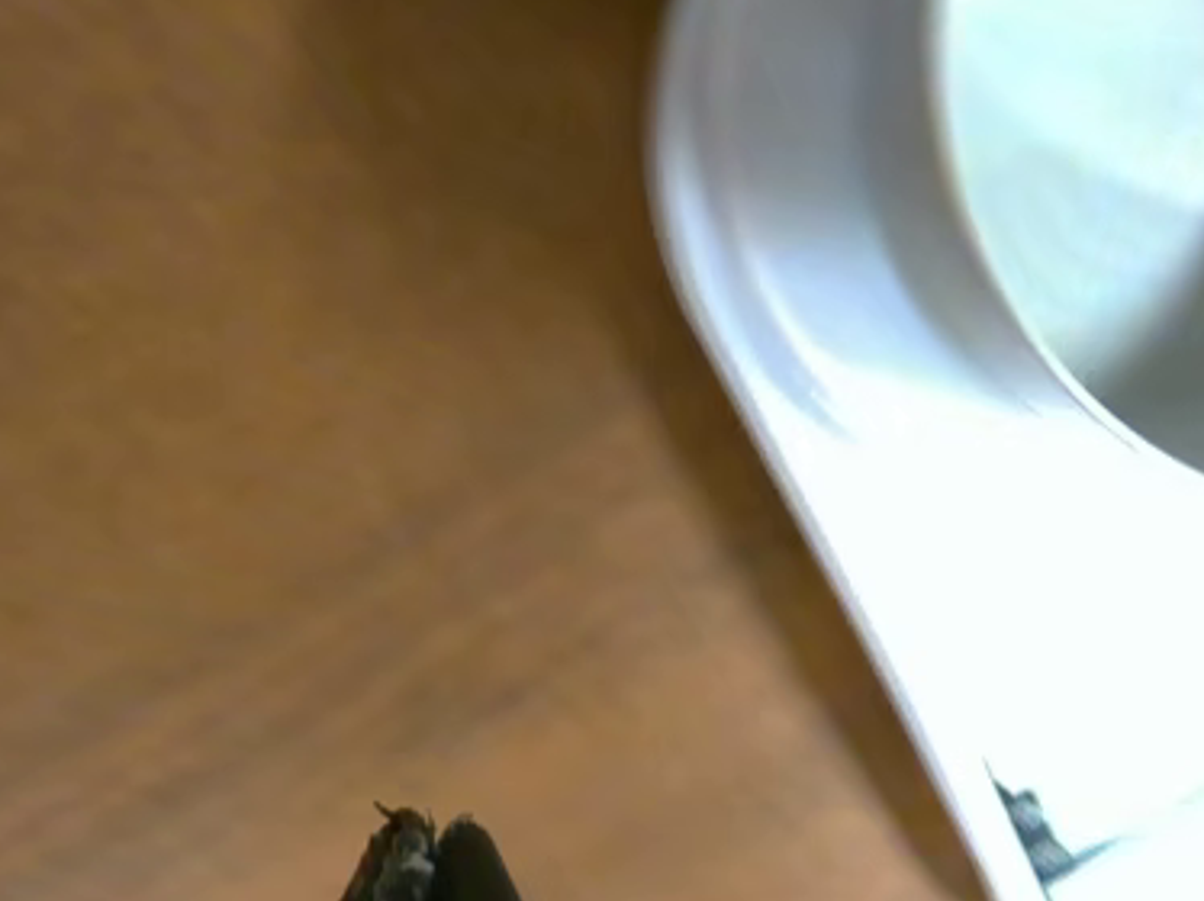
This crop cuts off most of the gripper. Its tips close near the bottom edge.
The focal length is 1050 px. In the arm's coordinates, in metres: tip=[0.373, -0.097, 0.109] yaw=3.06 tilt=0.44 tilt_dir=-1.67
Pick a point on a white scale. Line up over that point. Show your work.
White scale: at (1183, 703)
Going straight down, the gripper lands at: (442, 667)
Offset right in the picture ≈ 0.143 m
Offset up in the picture ≈ -0.002 m
Picture right, in the arm's axes = (cos(yaw), sin(yaw)) = (cos(3.06), sin(3.06)) = (-0.997, 0.082)
Picture up, in the arm's axes = (-sin(yaw), cos(yaw)) = (-0.082, -0.997)
Move = offset right × picture right + offset up × picture up = 0.143 × (-0.997, 0.082) + (-0.002) × (-0.082, -0.997) = (-0.142, 0.014) m
New position = tip + move = (0.373, -0.097) + (-0.142, 0.014) = (0.231, -0.083) m
Length of the move = √((-0.142)² + 0.014²) = 0.143 m
Lined up already (within 0.02 m)? 0.143 ≥ 0.02, so no
